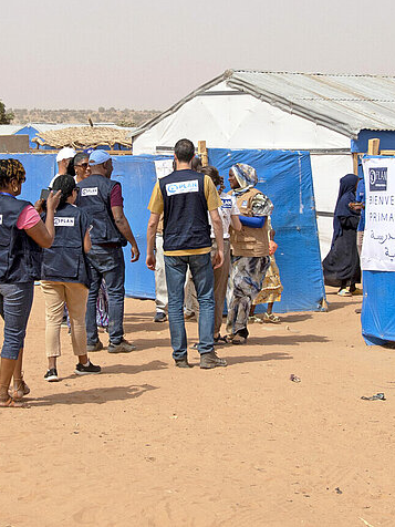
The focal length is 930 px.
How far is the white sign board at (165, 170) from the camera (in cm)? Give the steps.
Opposite edges: (158, 159), (158, 179)
True size ≈ 25.7 cm
Size in the image = 179 − 159 = 20 px
Depth = focal length × true size / size in the image = 930 × 25.7 / 20 = 1195.0 cm
